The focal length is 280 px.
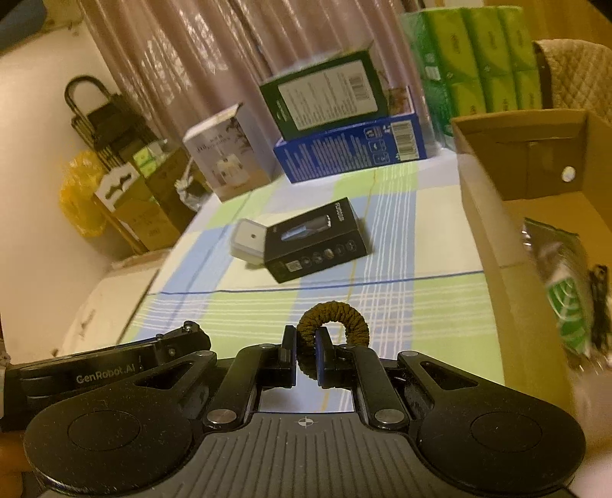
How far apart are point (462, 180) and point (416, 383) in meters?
0.309

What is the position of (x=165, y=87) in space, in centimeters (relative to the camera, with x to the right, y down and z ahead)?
(-87.6, -111.3, 138.0)

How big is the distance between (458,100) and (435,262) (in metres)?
0.294

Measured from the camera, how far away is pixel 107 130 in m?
1.374

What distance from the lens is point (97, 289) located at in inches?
53.47

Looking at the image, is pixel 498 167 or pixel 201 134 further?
pixel 201 134

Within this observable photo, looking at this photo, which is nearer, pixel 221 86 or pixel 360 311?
pixel 360 311

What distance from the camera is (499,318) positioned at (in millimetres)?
208

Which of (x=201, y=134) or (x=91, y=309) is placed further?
(x=91, y=309)

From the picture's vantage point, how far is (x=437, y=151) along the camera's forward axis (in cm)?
46.2

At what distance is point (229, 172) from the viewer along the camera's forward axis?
0.595 metres

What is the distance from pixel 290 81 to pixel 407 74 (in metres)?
1.052

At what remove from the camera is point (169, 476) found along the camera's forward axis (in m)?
0.036

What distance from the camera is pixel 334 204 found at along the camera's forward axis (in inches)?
15.14

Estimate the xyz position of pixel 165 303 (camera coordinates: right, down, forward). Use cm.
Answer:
(-25.0, 6.7, 46.3)

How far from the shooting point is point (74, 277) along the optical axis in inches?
49.91

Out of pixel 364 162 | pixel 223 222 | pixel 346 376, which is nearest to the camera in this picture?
pixel 346 376

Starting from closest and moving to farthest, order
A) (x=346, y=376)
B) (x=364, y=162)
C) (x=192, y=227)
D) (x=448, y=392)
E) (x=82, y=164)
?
1. (x=448, y=392)
2. (x=346, y=376)
3. (x=364, y=162)
4. (x=192, y=227)
5. (x=82, y=164)

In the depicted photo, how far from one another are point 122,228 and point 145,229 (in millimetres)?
191

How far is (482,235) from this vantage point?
24.0 centimetres

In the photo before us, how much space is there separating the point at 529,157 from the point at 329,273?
30.8 cm

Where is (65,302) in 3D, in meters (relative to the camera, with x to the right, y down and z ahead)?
(-1.373, 0.209, 1.194)

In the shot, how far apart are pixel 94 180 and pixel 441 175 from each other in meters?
1.594
